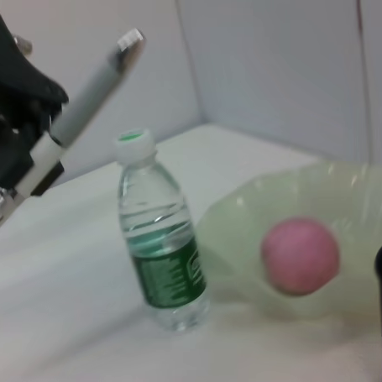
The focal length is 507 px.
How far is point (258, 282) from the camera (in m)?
0.387
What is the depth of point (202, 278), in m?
0.440
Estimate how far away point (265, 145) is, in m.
0.771
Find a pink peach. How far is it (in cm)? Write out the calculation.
Pixel: (299, 257)
Endpoints: (264, 266), (337, 245)
Apparent span = √((337 - 264)² + (266 - 245)²) = 76 px
Real span ≈ 6.2 cm
Depth = focal length · real span / apparent span = 507 · 6.2 / 76 = 41.4 cm
